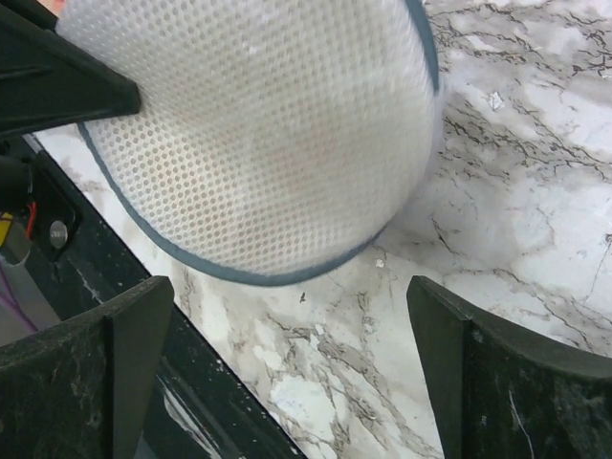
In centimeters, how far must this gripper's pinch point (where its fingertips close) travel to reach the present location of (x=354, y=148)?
5.9

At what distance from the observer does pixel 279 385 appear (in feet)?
1.048

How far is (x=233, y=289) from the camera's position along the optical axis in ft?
1.112

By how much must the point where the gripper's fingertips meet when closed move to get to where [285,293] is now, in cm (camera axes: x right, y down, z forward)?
(-0.9, 2.9, 16.8)

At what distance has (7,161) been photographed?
0.431m

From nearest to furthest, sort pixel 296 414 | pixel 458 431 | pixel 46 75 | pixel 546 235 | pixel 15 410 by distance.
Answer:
pixel 15 410 → pixel 458 431 → pixel 46 75 → pixel 546 235 → pixel 296 414

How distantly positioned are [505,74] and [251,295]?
0.233 meters

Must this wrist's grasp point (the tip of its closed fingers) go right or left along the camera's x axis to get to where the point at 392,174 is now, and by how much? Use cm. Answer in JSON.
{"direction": "right", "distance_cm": 4.1}

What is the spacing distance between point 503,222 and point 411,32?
146 mm

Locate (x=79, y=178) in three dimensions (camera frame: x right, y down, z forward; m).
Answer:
(-0.236, -0.053, 0.430)

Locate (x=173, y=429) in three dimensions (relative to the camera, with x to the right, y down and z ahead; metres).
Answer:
(-0.118, 0.179, 0.366)

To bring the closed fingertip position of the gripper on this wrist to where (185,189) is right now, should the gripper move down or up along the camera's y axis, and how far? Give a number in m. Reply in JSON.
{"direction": "up", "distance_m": 0.038}

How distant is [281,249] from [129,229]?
0.254 metres

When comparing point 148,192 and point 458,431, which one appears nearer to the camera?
point 458,431

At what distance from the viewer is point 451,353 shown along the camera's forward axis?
0.343 feet

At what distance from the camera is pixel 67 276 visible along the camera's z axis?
0.438m

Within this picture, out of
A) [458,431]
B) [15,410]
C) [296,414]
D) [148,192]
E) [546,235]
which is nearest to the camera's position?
[15,410]

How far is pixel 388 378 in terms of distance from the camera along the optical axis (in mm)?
279

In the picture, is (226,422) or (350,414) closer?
(350,414)

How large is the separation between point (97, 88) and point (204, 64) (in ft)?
0.164

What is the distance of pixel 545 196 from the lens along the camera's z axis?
0.236 metres

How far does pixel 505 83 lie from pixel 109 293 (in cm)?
38.4

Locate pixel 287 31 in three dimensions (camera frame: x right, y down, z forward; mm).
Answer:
(-7, -71, 149)

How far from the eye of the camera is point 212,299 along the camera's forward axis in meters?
0.349

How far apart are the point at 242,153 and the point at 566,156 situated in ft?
0.594

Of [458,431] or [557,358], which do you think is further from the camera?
[458,431]

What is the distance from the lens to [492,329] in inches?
3.66
